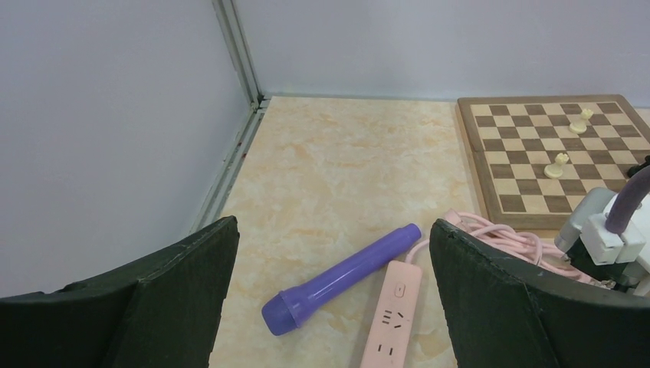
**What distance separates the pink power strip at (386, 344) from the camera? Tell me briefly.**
It's roughly 366 mm from the lens.

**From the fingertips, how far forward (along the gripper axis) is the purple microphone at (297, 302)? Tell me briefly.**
That'd be 63 mm.

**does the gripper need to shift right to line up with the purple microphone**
no

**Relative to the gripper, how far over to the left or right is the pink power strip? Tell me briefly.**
62 mm right, more or less.

